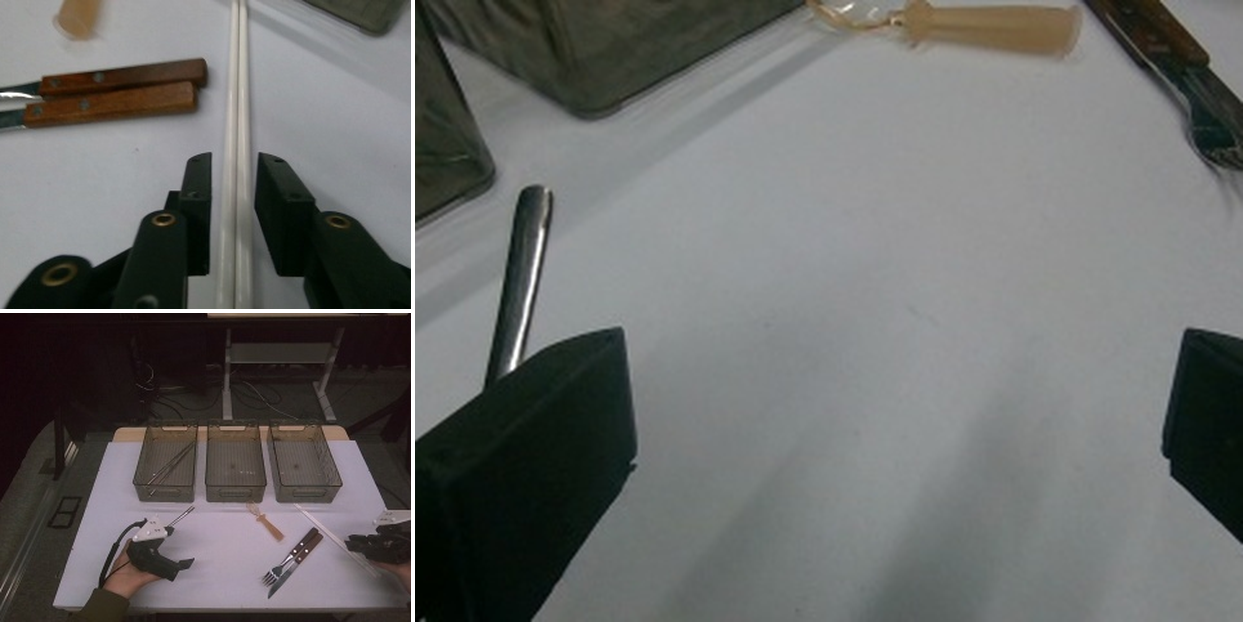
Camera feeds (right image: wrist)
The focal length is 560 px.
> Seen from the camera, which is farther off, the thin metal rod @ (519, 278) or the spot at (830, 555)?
The thin metal rod @ (519, 278)
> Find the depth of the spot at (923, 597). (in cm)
~12.0 centimeters
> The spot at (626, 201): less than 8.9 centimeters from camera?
No
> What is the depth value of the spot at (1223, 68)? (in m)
~0.269 meters
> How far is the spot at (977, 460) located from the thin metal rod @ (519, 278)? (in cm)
~13.5 centimeters
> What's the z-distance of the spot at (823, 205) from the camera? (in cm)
~18.8 centimeters
